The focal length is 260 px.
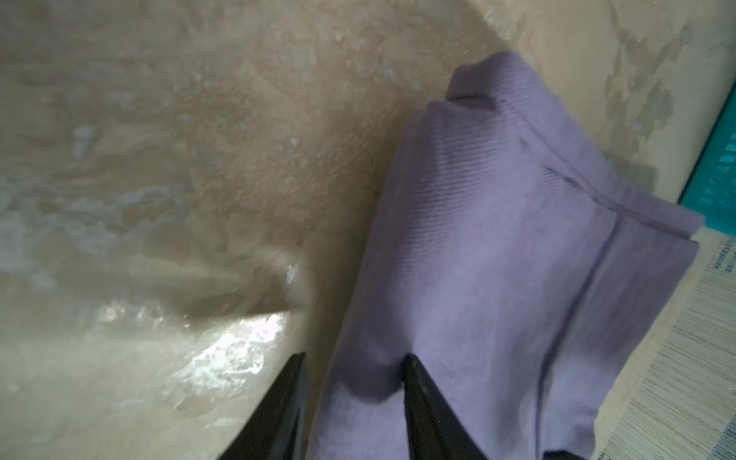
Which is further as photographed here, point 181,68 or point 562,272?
point 562,272

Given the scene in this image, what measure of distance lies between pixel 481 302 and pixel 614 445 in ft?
2.754

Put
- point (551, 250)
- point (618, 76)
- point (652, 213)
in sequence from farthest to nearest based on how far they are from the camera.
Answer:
point (652, 213), point (618, 76), point (551, 250)

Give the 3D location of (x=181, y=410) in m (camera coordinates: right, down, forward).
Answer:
(-0.069, 0.068, 0.100)

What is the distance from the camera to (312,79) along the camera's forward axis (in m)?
0.088

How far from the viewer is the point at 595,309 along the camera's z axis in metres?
0.189

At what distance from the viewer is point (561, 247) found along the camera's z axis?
147 millimetres

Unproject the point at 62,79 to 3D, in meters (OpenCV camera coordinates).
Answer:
(-0.074, -0.034, 0.064)

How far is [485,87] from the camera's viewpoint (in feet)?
0.284

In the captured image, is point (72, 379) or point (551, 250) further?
point (551, 250)

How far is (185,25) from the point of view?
0.233ft

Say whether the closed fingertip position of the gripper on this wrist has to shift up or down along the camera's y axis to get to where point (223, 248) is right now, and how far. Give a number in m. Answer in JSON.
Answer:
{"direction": "up", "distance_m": 0.042}

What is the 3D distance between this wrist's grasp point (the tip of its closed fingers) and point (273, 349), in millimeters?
39

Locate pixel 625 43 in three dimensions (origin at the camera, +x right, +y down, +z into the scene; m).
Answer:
(0.165, -0.103, 0.158)

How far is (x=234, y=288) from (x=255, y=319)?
16mm

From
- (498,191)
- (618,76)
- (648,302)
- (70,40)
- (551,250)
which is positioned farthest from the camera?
(648,302)

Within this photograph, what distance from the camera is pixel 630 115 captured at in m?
0.180

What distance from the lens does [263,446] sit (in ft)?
0.207

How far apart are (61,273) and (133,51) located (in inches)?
2.46

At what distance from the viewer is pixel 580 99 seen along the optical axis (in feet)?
0.497

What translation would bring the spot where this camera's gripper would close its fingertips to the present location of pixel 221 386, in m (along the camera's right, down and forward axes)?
(-0.055, 0.012, 0.009)

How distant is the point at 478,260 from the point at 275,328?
90 millimetres

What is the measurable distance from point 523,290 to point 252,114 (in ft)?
0.495

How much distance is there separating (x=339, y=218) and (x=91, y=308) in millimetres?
84

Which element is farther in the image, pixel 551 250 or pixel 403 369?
pixel 551 250

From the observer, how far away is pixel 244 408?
0.112m

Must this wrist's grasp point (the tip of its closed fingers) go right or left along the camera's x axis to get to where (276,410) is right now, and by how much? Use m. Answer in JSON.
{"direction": "left", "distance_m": 0.023}
